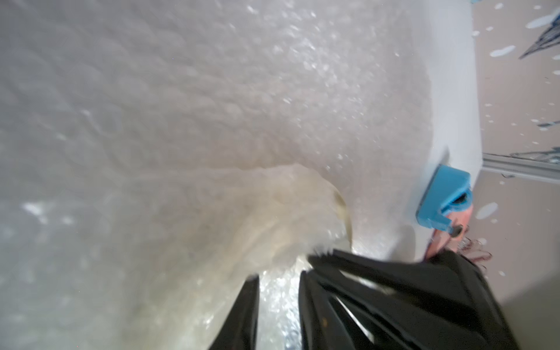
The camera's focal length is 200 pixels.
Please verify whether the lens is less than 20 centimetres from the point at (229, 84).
yes
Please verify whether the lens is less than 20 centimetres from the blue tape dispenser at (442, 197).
no
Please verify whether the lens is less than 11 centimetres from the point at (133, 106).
yes
